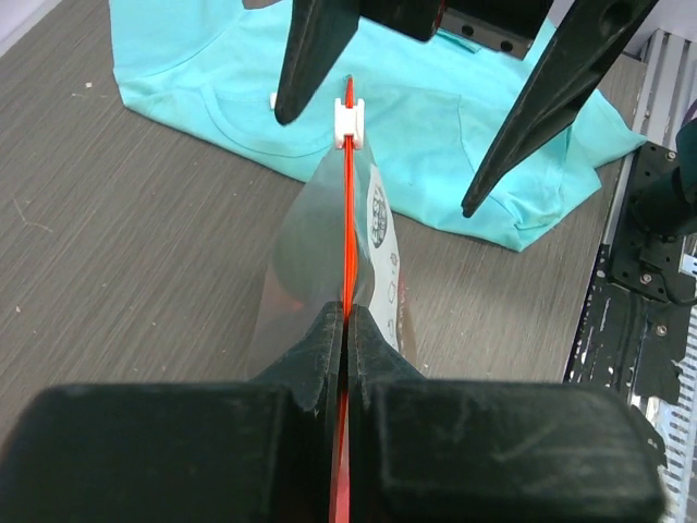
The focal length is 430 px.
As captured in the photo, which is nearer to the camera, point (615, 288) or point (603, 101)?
point (615, 288)

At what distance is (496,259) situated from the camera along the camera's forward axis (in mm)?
452

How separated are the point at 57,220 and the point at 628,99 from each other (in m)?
0.692

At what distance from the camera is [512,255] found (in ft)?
1.495

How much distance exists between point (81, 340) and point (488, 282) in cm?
39.5

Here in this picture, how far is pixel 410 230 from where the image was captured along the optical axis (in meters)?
0.454

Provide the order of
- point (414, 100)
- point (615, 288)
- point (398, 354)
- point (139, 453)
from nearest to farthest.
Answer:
point (139, 453), point (398, 354), point (615, 288), point (414, 100)

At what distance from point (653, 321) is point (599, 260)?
8.1 cm

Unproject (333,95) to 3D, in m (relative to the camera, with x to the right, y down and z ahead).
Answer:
(-0.017, -0.197, 0.499)

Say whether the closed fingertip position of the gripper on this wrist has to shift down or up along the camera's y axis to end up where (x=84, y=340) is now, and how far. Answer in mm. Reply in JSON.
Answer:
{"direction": "down", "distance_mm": 53}

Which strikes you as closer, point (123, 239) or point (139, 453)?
point (139, 453)

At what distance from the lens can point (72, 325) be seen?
38.8cm

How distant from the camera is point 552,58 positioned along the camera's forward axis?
14.7 centimetres

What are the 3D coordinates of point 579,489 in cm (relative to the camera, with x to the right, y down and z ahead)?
(1.6, 1.6, 3.0)

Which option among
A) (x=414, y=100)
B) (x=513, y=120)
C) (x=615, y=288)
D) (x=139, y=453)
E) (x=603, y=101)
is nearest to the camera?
(x=139, y=453)

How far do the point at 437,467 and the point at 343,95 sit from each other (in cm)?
51.4

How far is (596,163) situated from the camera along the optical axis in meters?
0.495

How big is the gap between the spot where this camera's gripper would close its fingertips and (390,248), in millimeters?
44

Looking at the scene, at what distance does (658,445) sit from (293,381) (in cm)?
46.1

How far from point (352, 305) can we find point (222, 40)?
0.493 meters

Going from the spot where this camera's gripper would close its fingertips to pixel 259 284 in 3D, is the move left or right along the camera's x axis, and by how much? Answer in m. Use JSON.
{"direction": "left", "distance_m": 0.085}

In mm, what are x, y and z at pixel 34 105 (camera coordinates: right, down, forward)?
(-347, -175, 466)

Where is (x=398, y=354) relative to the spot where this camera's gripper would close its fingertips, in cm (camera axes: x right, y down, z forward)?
(1.3, 0.4, -5.2)

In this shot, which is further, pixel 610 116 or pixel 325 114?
pixel 610 116

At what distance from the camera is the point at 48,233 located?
0.416 meters

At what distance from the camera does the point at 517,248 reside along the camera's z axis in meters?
0.449

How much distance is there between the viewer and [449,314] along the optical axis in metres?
0.426
